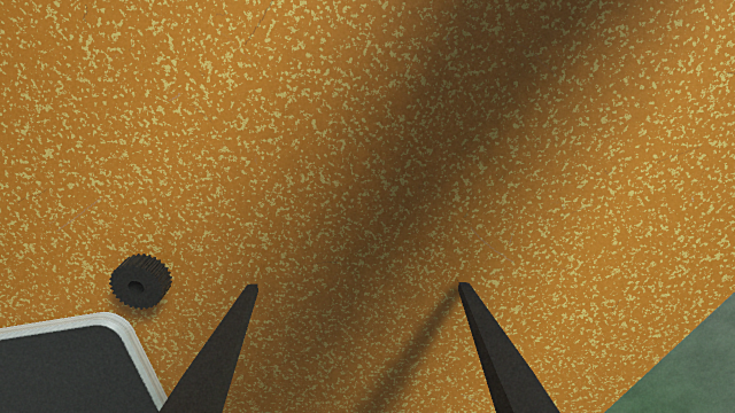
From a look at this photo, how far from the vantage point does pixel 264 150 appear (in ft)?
0.542

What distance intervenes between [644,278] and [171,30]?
0.203m

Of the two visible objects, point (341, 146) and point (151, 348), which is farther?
point (151, 348)

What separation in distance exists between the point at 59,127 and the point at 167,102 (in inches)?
1.69

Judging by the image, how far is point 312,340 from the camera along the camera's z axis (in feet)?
0.653

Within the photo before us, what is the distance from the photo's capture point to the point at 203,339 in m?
0.200

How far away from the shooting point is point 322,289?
0.188 meters

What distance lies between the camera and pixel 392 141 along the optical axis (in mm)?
163

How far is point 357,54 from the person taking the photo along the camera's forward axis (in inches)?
5.95

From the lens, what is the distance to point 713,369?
1115 millimetres

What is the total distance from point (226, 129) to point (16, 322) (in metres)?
0.138

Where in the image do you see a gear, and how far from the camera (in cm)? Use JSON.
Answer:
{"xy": [148, 277], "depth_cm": 17.7}

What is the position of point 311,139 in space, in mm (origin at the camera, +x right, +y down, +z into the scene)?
(-20, -25, 163)

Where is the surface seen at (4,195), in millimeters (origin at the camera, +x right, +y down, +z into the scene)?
(-143, -4, 175)

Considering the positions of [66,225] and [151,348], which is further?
[151,348]

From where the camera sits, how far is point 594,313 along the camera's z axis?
19.0 centimetres

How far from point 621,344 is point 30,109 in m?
0.256

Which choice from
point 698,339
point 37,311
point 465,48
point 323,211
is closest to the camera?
point 465,48
